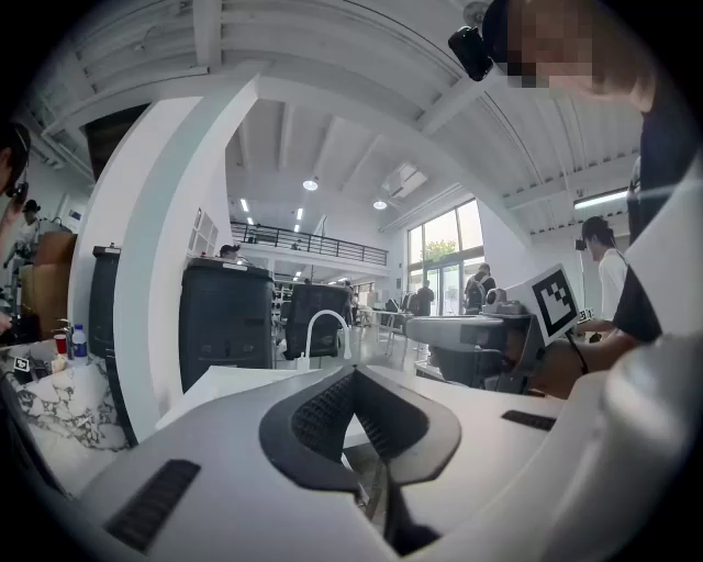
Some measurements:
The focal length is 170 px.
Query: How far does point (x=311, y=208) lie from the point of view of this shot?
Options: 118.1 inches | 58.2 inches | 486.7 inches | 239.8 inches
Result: 239.8 inches
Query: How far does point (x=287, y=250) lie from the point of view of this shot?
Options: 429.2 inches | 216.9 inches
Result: 216.9 inches
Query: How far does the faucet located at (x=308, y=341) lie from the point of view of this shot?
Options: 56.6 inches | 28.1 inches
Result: 28.1 inches
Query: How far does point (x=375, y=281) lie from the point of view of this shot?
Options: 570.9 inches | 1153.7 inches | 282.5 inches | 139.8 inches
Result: 282.5 inches
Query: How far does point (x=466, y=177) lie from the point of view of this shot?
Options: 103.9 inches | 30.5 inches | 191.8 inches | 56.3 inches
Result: 56.3 inches
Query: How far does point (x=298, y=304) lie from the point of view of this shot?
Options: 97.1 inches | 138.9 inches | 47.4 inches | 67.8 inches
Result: 47.4 inches
